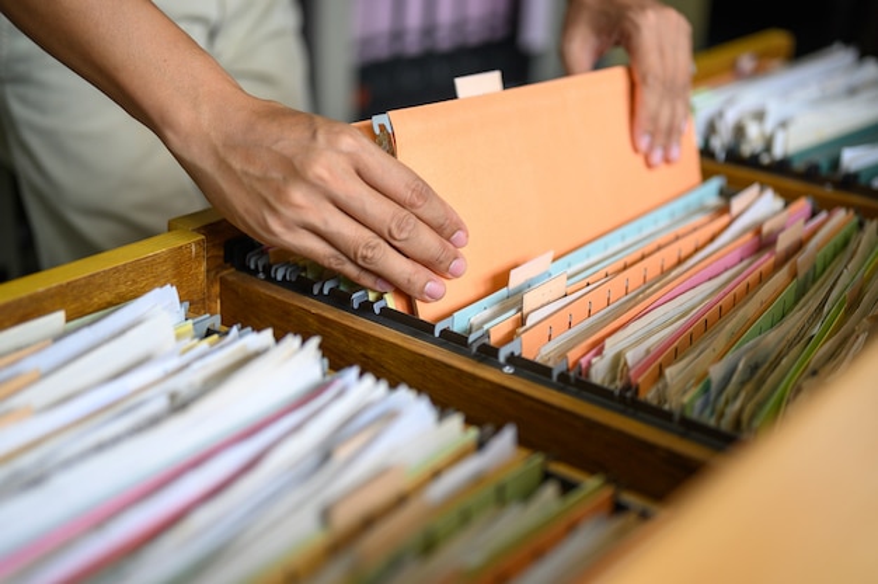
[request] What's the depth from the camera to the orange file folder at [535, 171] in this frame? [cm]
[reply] 139.4
